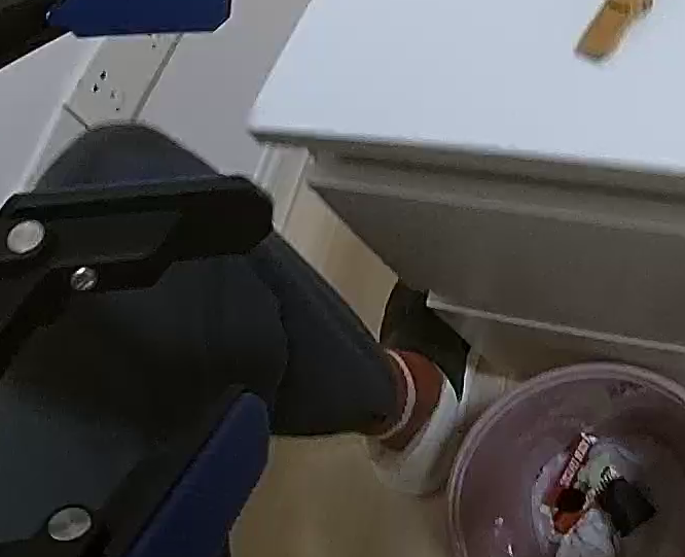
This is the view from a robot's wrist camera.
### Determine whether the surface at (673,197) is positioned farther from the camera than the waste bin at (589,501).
No.

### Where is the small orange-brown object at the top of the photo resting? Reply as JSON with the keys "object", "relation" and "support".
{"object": "small orange-brown object", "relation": "on", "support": "white tabletop-like surface"}

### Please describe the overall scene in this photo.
The view looks down past the black and blue parts of a gripper at a person's leg in dark trousers, with a reddish sock and a white shoe. To the right is a piece of furniture with a white top, and a round pinkish bin with some rubbish in it stands on the light wood-look floor. A power outlet is visible on the wall at the upper left.

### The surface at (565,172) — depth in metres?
0.205 m.

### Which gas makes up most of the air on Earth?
Nitrogen

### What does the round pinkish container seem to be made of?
It seems to be made of translucent plastic.

